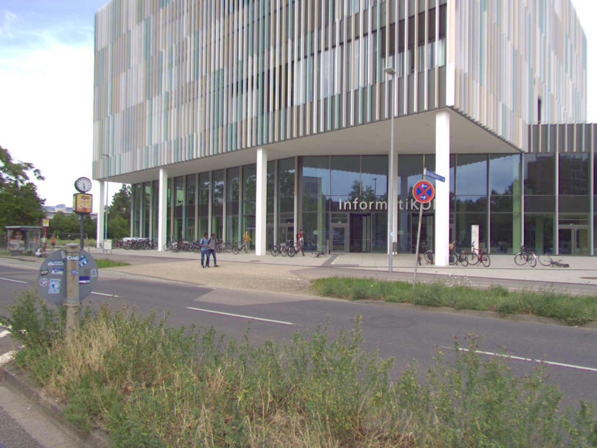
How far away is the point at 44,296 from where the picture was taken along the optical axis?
11.4 m

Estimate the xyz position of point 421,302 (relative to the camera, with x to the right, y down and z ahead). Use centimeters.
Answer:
(296, 184, 989)

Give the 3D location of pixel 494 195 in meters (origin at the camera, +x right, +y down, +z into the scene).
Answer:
(15.38, -2.16, 32.11)

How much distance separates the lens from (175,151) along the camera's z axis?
38690mm

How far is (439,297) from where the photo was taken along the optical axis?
9587 millimetres

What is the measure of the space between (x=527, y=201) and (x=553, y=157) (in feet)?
12.9

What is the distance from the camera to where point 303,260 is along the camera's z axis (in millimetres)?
25900

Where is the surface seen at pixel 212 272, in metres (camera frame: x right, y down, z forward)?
(-4.01, 2.21, 19.75)

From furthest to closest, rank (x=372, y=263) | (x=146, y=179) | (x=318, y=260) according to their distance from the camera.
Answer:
(x=146, y=179) → (x=318, y=260) → (x=372, y=263)

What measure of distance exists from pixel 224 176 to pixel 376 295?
3255 centimetres

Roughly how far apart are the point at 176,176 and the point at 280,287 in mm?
35718

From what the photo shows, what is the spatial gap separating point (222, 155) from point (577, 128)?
2796cm

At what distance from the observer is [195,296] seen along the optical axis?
1176cm

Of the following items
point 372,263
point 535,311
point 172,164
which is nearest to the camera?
point 535,311

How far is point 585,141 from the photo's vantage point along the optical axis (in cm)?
3131

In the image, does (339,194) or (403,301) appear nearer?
(403,301)

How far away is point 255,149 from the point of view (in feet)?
105

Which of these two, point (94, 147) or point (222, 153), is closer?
point (222, 153)

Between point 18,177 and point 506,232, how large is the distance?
201 ft

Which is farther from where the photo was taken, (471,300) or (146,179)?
(146,179)

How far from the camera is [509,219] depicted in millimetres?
48803

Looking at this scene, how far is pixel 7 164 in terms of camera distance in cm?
5395

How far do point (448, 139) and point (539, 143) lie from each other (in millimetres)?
14219
